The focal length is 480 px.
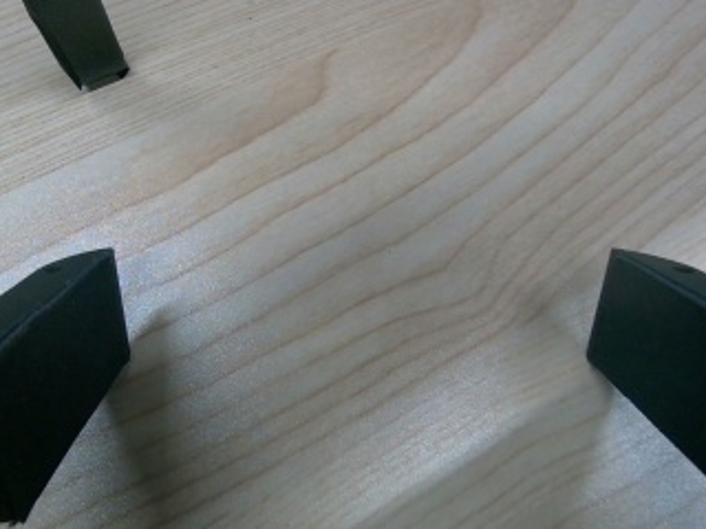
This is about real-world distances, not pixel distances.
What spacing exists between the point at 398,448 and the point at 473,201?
7.5 cm

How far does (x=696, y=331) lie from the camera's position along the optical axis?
0.07 m

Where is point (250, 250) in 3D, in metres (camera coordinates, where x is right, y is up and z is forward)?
(-0.030, 0.004, 0.135)

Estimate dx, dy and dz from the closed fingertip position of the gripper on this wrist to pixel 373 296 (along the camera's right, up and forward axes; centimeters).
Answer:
(0.4, -0.2, 2.3)

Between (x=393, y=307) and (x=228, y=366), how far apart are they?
4.8 cm

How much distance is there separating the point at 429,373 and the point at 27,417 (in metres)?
0.09

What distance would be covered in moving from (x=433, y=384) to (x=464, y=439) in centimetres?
1.5

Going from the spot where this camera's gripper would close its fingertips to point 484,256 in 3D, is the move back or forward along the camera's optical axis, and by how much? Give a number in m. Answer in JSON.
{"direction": "forward", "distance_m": 0.031}

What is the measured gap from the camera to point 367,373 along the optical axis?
0.420ft

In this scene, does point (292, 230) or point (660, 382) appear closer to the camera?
point (660, 382)

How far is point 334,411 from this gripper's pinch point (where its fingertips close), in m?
0.03

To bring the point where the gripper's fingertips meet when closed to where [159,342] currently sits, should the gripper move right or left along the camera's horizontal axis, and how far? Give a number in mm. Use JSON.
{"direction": "left", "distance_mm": 53}

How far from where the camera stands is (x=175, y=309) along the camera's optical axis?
127 mm

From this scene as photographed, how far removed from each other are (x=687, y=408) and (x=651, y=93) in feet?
0.43

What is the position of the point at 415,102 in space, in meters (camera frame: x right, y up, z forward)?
(0.020, 0.053, 0.158)

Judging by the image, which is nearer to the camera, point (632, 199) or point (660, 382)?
point (660, 382)

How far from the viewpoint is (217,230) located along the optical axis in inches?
5.35

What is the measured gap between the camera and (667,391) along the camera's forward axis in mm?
80

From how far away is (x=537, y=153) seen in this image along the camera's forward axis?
0.512 ft

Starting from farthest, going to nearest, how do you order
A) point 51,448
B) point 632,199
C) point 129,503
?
point 632,199 → point 129,503 → point 51,448

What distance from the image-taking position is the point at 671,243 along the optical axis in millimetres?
152

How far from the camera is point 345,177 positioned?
5.67 inches

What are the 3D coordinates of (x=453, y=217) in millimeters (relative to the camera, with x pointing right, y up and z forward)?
(30, 14, 146)

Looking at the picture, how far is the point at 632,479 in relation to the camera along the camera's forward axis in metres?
0.12

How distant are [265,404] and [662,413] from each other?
85 millimetres

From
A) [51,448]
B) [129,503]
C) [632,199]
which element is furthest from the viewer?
[632,199]

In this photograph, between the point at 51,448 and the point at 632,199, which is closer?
the point at 51,448
